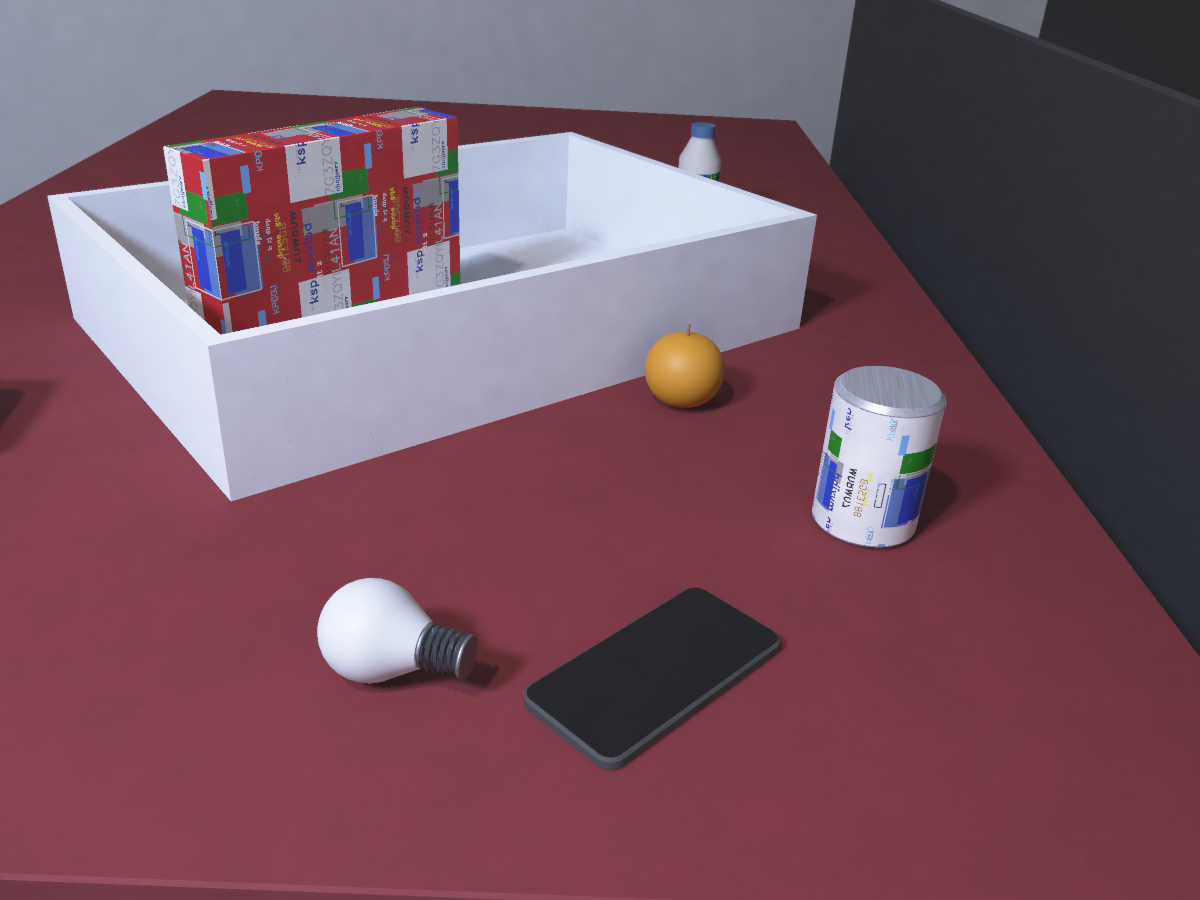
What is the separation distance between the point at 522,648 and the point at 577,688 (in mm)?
54

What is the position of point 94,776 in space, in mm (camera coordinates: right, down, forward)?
(-250, 162, 507)

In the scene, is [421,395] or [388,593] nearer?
[388,593]

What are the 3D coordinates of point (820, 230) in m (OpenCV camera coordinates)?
(0.295, -0.294, 1.371)

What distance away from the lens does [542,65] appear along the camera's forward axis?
4.160 meters

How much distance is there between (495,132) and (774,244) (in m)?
0.941

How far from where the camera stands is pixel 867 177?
1.763 meters

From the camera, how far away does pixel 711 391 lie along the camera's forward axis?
34.18 inches

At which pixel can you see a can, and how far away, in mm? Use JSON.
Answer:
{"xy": [877, 455], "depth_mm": 676}

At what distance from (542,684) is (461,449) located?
285 millimetres

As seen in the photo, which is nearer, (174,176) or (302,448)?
(302,448)

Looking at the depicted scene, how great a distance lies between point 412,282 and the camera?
38.77 inches

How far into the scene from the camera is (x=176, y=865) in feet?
1.525

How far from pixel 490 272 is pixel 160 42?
292.4cm

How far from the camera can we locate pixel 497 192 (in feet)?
4.020

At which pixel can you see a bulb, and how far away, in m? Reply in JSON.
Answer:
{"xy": [388, 635], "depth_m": 0.544}

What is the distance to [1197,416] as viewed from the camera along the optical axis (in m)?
0.782

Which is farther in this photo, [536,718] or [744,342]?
[744,342]

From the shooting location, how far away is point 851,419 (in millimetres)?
677
